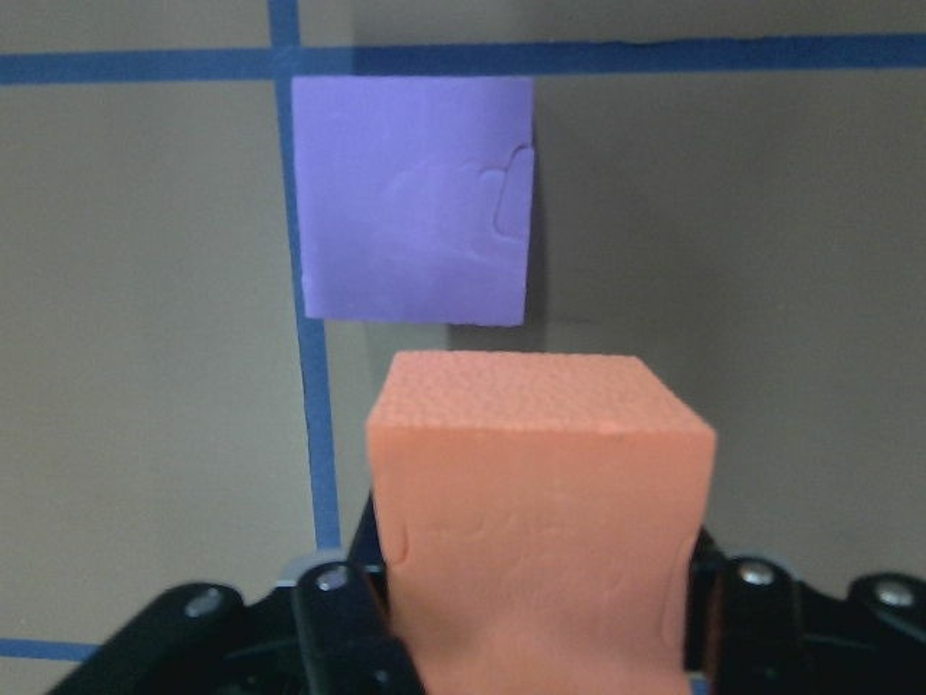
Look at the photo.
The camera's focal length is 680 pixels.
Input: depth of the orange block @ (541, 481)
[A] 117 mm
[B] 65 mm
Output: [A]
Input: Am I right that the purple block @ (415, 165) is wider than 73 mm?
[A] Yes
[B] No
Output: [B]
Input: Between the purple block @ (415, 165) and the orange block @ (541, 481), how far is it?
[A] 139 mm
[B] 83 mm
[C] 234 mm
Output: [B]
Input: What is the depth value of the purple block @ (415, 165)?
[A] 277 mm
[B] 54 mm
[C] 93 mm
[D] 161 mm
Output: [D]
